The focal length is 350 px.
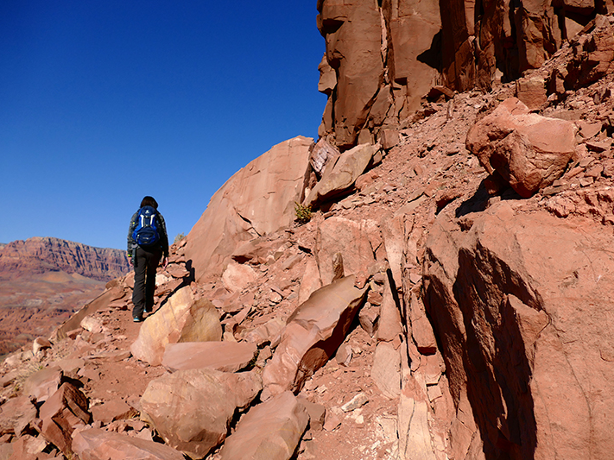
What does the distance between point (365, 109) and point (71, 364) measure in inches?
393

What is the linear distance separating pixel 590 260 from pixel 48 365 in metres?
7.51

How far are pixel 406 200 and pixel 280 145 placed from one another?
540cm

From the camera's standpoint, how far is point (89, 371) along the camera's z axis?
496 cm

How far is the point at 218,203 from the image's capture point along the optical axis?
10758 millimetres

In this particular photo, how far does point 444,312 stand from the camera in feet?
10.8

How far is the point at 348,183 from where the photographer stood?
7911 mm

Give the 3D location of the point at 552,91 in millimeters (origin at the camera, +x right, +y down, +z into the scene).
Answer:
(3629, -2048, 5179)

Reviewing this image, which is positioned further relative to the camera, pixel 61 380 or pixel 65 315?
pixel 65 315

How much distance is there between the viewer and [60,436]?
3843 millimetres

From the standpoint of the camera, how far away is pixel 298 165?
9.89m

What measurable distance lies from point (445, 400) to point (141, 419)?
3.37 m

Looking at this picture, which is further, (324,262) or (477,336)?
(324,262)

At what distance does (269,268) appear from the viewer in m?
7.19

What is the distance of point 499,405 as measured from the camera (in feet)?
8.12

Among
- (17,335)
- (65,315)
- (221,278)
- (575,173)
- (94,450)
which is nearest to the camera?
(575,173)

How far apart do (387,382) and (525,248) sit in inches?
87.2

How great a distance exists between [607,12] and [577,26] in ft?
1.78

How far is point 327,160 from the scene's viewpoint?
9.60 m

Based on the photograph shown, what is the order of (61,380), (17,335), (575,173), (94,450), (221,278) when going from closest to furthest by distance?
(575,173) < (94,450) < (61,380) < (221,278) < (17,335)

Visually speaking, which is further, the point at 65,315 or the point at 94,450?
the point at 65,315

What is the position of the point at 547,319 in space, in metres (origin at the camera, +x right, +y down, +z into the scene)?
(1.40, 0.52, 2.03)

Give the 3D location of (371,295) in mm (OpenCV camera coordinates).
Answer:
(902, 917, 4848)
